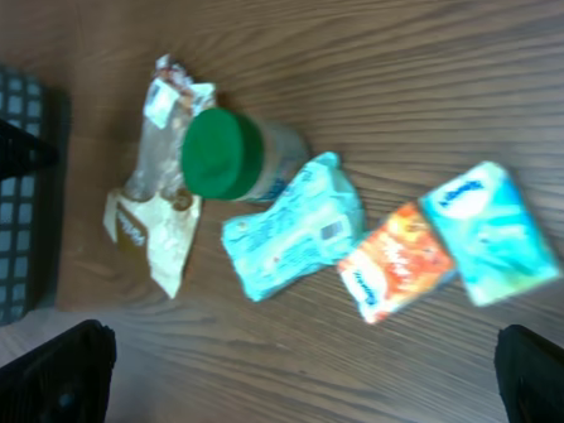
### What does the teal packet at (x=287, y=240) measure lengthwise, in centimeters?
It's about 11.4 cm long.

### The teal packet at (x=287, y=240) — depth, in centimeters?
The teal packet at (x=287, y=240) sits about 32.2 cm away.

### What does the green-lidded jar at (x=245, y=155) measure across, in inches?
About 2.3 in across.

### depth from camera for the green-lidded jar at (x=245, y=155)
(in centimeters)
It's 27.6 cm away.

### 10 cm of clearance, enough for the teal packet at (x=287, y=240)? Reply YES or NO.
YES

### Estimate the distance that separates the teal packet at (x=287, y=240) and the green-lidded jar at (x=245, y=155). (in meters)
I'd say 0.081 m.

